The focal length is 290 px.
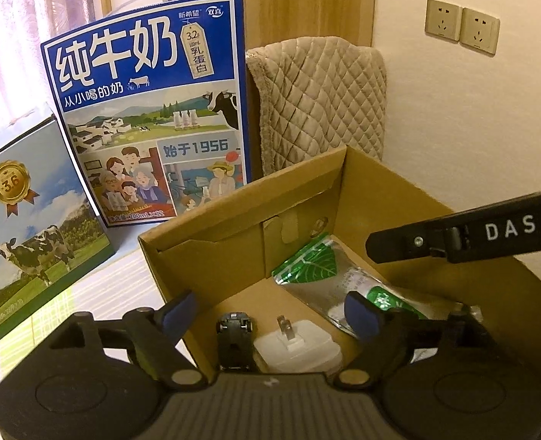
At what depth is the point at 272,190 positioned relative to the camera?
23.6cm

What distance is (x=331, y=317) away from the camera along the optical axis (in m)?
0.26

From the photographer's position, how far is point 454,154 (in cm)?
56.4

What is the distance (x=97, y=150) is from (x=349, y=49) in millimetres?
495

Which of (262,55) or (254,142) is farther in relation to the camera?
(254,142)

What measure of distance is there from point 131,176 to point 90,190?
0.226 feet

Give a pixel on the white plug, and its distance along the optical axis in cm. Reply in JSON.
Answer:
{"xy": [297, 346], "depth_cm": 22.5}

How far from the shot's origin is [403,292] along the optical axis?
0.23m

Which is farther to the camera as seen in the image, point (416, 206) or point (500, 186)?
point (500, 186)

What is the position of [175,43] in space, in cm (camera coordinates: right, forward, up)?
(-9.3, 22.9, 17.2)

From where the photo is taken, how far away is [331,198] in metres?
0.30

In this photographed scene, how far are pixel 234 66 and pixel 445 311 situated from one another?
303 millimetres

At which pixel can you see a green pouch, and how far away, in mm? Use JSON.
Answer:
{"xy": [333, 277], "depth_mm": 267}

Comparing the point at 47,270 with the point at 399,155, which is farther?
the point at 399,155

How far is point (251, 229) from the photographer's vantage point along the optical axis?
24.9 cm

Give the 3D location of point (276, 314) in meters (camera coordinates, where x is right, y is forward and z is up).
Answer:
(0.006, 0.280, -0.097)

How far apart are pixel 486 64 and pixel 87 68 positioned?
678 millimetres

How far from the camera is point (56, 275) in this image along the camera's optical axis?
0.28 m

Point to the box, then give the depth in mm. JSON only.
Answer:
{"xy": [241, 208], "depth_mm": 225}

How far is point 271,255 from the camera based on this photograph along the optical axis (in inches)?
11.43

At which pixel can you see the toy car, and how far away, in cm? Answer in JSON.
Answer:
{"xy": [234, 341], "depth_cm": 23.6}
